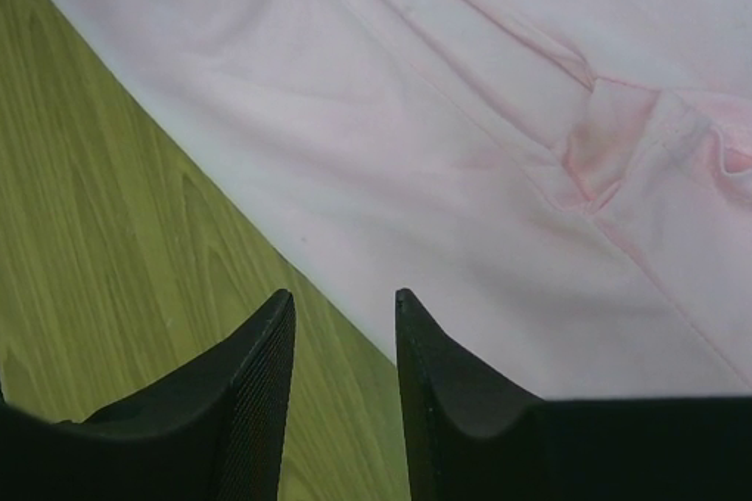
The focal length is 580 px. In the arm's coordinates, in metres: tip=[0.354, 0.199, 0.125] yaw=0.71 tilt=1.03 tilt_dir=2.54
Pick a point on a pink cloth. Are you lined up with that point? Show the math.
Pink cloth: at (530, 97)
Where the gripper would land, going straight down: (449, 297)
Error right in the picture ≈ 0.037 m
Error up in the picture ≈ 0.080 m
Picture right, in the arm's axes = (cos(yaw), sin(yaw)) = (cos(0.71), sin(0.71)) = (0.758, 0.652)
Picture up, in the arm's axes = (-sin(yaw), cos(yaw)) = (-0.652, 0.758)
Move = error right × picture right + error up × picture up = 0.037 × (0.758, 0.652) + 0.080 × (-0.652, 0.758) = (-0.024, 0.085) m
Target = tip + move = (0.354, 0.199) + (-0.024, 0.085) = (0.330, 0.284) m
Length of the move = √((-0.024)² + 0.085²) = 0.088 m
Lined up (within 0.02 m)? 0.088 ≥ 0.02, so no
